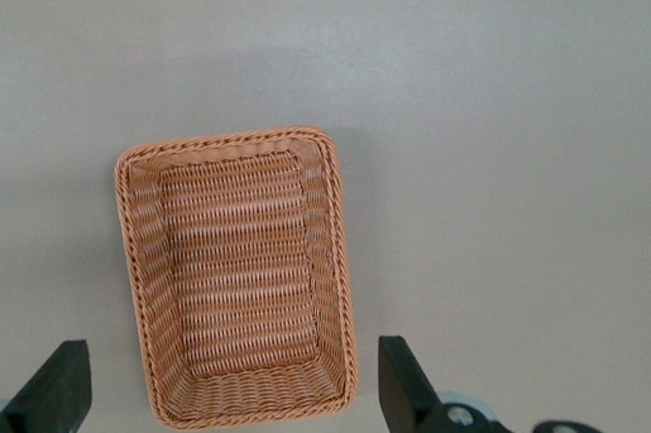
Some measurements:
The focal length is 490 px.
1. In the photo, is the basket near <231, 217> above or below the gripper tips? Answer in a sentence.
The basket near <231, 217> appears above the gripper tips in the photo.
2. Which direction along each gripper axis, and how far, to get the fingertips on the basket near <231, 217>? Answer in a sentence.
Go 0.028 m to the left, 0.049 m down and 0.424 m forward.
